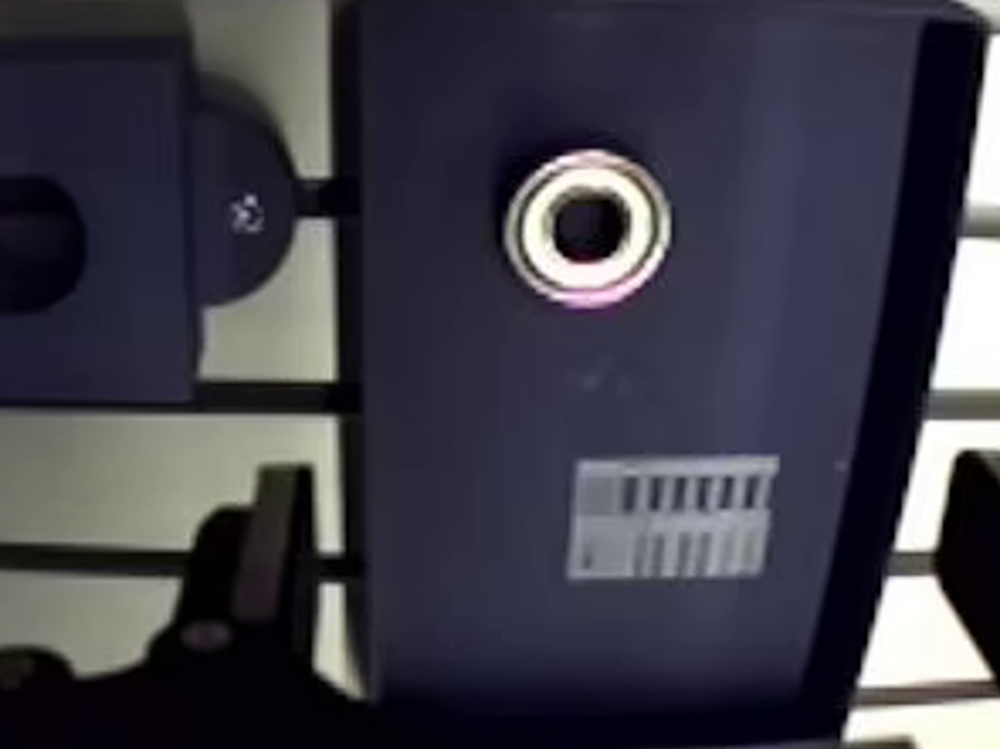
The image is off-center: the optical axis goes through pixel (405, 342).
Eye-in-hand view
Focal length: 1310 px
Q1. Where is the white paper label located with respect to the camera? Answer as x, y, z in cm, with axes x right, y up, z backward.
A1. (6.6, -4.4, -31.5)

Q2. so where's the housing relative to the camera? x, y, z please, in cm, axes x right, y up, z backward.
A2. (-6.0, 0.5, -26.8)

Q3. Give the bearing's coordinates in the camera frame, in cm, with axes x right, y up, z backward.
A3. (4.1, 2.6, -27.7)

